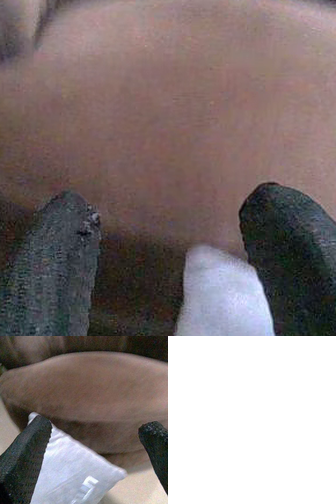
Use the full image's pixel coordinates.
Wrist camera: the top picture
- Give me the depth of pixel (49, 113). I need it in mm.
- 428 millimetres
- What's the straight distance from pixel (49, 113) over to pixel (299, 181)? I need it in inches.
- 9.1 inches
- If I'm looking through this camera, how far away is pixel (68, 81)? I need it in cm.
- 46.5 centimetres
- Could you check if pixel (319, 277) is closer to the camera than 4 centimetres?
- no
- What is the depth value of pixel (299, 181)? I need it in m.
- 0.406 metres
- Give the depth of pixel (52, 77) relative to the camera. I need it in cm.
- 47.1 centimetres
